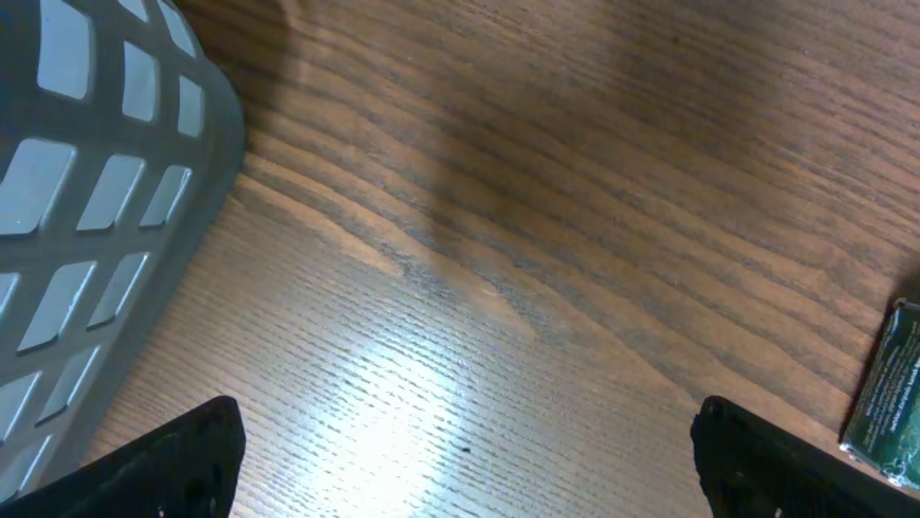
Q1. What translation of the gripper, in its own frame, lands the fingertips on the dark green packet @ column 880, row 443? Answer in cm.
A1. right by 15.5, down by 6.5, forward by 5.4

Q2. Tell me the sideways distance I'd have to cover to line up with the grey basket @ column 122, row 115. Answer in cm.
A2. left by 8.8

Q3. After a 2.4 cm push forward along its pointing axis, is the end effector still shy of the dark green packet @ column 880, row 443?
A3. Yes

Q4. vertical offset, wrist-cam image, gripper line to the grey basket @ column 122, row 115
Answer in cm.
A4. up by 5.3

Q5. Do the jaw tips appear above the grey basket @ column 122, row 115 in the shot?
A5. No

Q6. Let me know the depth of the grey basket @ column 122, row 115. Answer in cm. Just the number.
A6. 11.9

